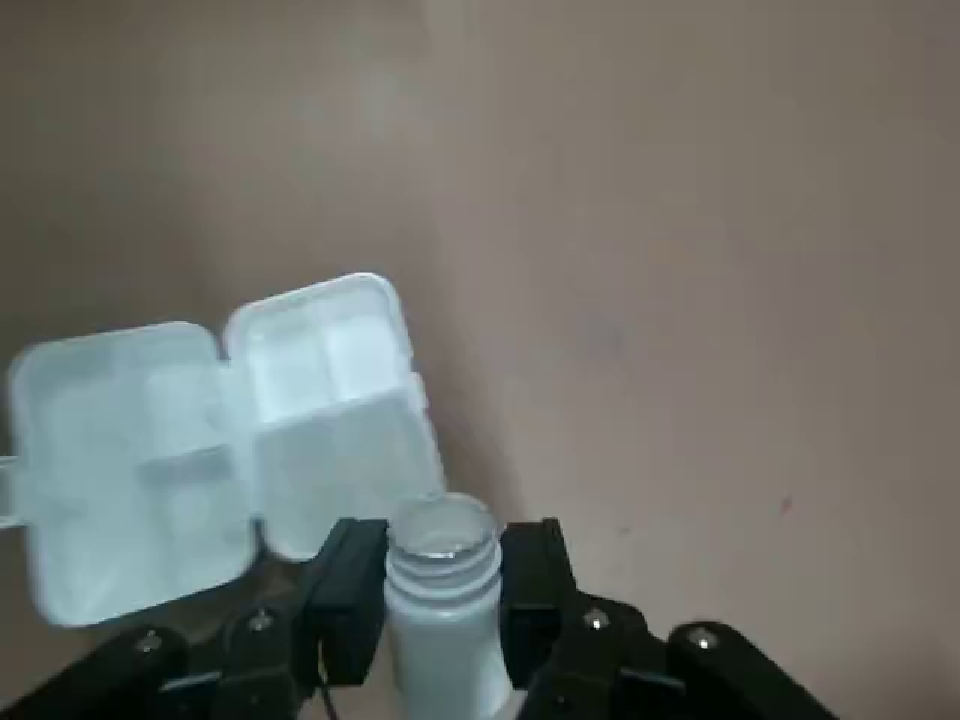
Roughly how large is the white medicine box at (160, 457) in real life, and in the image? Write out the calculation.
True size ≈ 15.5 cm
Edges: (10, 499), (421, 386)
Apparent size = √((421 - 10)² + (499 - 386)²) = 426 px
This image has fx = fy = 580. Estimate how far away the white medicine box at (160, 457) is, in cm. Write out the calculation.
Depth = focal length · true size / apparent size = 580 · 15.5 / 426 = 21.1 cm
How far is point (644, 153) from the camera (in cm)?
29.1
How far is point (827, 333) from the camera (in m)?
0.285
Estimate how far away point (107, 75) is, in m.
0.272
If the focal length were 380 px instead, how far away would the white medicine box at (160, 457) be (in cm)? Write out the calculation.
Depth = focal length · true size / apparent size = 380 · 15.5 / 426 = 13.8 cm
